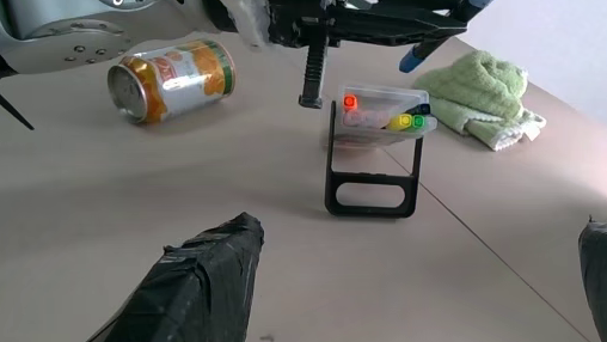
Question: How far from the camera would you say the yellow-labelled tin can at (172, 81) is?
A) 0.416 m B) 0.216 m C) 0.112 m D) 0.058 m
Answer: A

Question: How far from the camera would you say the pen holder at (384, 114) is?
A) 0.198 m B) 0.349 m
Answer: B

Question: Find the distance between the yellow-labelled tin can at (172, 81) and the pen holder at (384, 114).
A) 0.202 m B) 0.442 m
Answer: A

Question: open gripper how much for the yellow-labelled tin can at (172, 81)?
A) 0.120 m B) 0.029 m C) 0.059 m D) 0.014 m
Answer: C

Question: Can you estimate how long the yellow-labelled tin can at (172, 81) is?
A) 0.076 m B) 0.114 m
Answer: B

